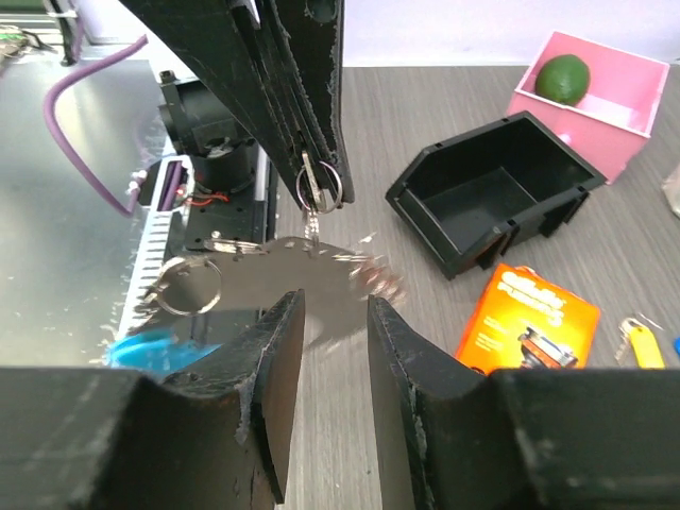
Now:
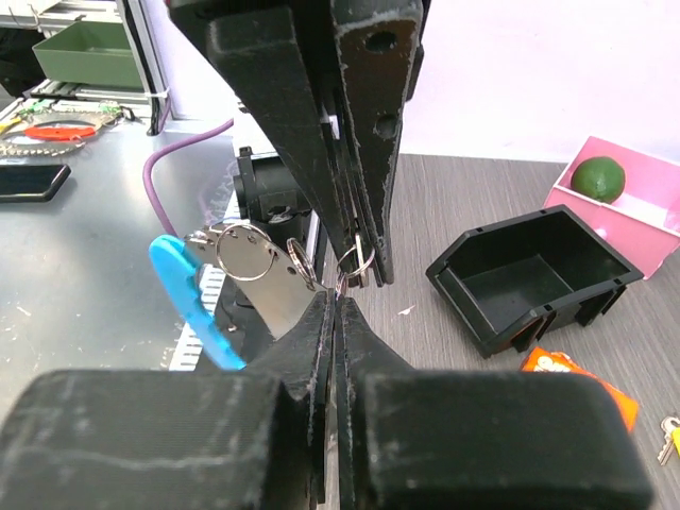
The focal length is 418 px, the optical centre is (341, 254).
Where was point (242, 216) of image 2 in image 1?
[178, 151]
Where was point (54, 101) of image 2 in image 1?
out of view
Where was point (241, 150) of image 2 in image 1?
[162, 75]
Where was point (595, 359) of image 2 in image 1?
[558, 269]
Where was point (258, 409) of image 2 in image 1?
on the gripper
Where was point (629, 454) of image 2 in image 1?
on the gripper
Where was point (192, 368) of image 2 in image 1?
[145, 321]
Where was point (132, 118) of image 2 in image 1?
[40, 46]
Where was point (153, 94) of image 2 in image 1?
[58, 13]
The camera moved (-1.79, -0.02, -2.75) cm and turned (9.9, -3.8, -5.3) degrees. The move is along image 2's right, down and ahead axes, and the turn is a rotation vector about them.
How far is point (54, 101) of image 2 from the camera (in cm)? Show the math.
In image 1: out of view, so can't triangulate
Estimated depth ≈ 76.9 cm
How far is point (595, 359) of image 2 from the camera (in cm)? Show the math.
In image 1: (558, 269)
Lens distortion: small
Without the rotation = (558, 269) rotated by (-9.9, 3.8, 5.3) degrees = (595, 367)
Parallax in y = 367 - 359 = 8 px, too small to triangulate
Estimated depth ≈ 43.5 cm
